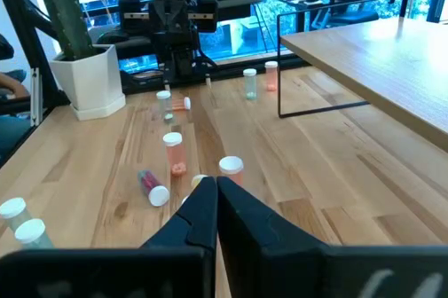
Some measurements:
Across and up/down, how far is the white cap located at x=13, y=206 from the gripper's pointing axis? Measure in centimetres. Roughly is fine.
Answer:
left by 21 centimetres and down by 12 centimetres
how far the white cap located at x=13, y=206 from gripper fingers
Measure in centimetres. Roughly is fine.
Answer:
roughly 30 centimetres
